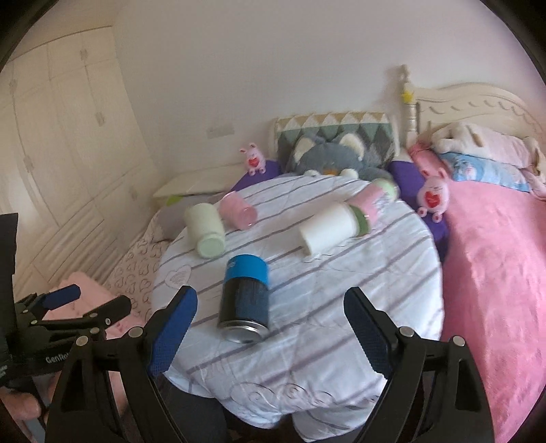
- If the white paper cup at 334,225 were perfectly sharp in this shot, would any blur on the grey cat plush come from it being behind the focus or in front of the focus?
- behind the focus
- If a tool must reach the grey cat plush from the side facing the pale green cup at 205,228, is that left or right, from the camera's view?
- left
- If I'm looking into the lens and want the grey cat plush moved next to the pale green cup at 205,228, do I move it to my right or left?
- right
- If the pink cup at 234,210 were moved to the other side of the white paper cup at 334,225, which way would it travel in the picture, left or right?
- right
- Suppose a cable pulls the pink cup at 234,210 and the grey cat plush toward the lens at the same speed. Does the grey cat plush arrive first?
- no
